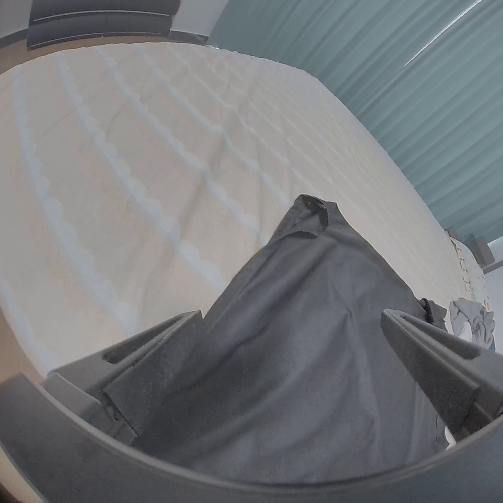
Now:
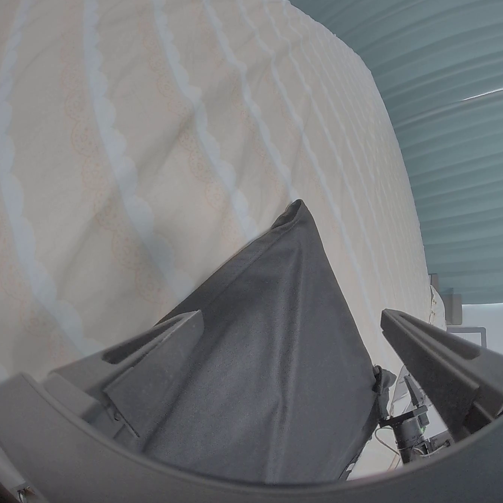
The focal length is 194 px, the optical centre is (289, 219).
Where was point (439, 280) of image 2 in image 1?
[457, 231]
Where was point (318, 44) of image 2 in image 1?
[270, 75]
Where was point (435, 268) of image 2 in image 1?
[448, 222]
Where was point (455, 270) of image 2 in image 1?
[466, 216]
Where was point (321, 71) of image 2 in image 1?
[280, 94]
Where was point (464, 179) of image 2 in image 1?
[436, 132]
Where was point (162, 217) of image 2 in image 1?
[230, 188]
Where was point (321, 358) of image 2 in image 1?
[362, 275]
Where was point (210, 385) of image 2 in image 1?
[289, 284]
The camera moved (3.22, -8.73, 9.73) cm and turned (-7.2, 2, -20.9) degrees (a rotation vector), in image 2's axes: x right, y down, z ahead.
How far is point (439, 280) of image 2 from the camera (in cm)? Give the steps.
Same point in image 1: (457, 231)
Lens distortion: too large to triangulate
Estimated depth ~ 146.8 cm
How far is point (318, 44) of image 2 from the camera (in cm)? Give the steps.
Same point in image 1: (270, 75)
Lens distortion: too large to triangulate
Estimated depth ~ 38.8 cm
